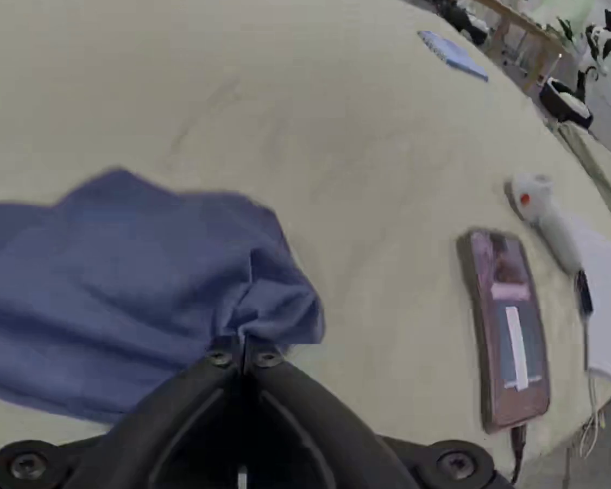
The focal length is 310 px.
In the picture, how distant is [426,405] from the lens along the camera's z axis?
17.9 cm

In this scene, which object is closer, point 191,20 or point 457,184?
point 457,184

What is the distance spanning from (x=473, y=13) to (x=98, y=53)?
481.9cm

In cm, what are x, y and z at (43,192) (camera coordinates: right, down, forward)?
(-20.1, -3.5, 17.7)

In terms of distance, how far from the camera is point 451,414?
179 millimetres

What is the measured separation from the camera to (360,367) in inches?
7.18

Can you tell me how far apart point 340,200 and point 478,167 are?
21.0 centimetres

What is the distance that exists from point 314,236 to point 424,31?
69.9cm

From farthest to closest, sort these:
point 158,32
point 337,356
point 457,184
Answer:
point 158,32 > point 457,184 > point 337,356

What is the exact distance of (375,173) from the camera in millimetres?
276

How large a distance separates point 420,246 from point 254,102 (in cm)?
21.1

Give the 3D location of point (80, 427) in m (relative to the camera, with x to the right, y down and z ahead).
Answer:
(-0.106, 0.100, 0.111)

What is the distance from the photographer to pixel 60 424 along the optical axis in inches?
4.40

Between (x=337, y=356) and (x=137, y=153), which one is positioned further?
(x=137, y=153)

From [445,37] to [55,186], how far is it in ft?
3.10

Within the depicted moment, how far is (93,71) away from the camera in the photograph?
0.859 feet

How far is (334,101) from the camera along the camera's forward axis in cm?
32.6

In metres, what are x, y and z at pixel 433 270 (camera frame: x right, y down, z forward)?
(0.102, 0.022, 0.235)

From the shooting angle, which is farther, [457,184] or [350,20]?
[350,20]

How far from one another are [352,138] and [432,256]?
138mm

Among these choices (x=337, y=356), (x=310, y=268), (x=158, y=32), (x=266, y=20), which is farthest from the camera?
(x=266, y=20)

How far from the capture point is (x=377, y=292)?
21.3cm

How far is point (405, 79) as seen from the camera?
1.362 feet
